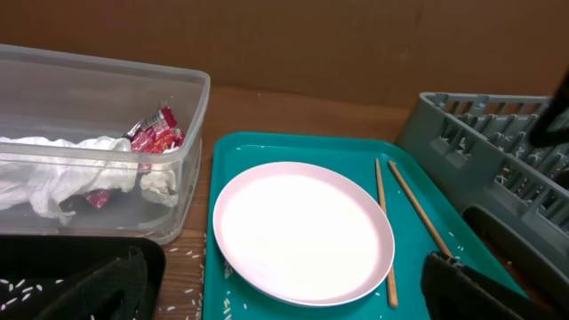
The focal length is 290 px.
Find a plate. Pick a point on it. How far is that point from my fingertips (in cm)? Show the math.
Where the fingertips would meet: at (282, 263), depth ≈ 9.5 cm
Plate: at (303, 231), depth ≈ 30.9 cm
Forward = object depth − fingertip depth = 30.9 − 9.5 = 21.4 cm
Right of the fingertips ≈ 2.0 cm
Down from the fingertips ≈ 4.2 cm
Total distance = √(forward² + right² + down²) = √(21.4² + 2.0² + 4.2²) = 21.9 cm
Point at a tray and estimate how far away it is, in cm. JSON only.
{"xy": [245, 149], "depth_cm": 41.6}
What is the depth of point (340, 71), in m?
0.600
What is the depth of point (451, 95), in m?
0.476
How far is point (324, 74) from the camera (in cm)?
59.9
